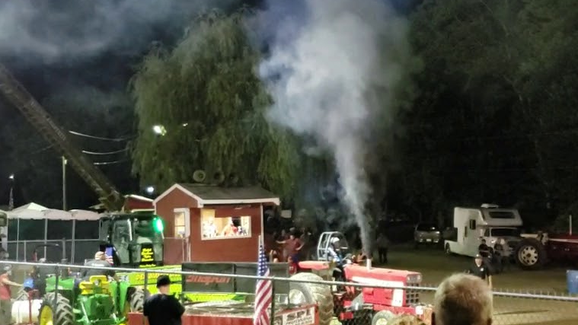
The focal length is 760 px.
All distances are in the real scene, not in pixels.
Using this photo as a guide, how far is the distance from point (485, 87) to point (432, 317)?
44132 mm

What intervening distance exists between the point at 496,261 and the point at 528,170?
16.0m

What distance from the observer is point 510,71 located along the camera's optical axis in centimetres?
4332

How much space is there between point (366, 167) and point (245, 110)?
33.3ft

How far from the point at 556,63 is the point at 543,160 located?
5118 millimetres

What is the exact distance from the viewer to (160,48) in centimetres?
3972

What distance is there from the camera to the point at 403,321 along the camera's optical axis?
304 cm

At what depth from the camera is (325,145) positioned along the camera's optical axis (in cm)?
3733

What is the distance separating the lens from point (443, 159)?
1812 inches

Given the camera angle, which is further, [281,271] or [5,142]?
[5,142]

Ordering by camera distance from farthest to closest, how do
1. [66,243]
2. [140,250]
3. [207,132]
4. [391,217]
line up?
[391,217]
[207,132]
[66,243]
[140,250]

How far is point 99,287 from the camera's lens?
14.2 meters

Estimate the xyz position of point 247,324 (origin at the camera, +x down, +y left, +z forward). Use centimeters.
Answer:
(241, 62, 1137)

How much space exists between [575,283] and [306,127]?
17.1 meters

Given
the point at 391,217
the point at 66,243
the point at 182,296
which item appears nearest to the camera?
the point at 182,296

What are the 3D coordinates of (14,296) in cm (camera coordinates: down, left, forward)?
(310, 629, 1816)

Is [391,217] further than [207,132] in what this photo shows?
Yes

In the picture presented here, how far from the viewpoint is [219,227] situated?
101 ft

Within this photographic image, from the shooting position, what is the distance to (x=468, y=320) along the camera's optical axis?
7.27 feet

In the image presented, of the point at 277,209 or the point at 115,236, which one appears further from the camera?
the point at 277,209

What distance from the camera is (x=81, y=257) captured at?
3170cm

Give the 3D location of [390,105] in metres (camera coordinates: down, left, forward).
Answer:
(-3.22, -5.72, 42.89)

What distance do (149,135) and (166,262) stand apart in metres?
10.6
